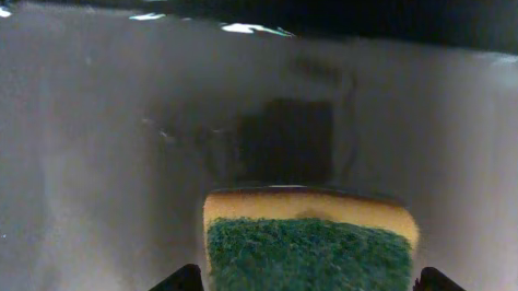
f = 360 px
### Turning the camera which way, left or right, would succeed in moving the small rectangular tray at 67,159 toward the centre of the frame?
left

### For someone facing the lens head-on, which arm, left or right, could reach the small rectangular tray at 67,159 without crossing their body?
right

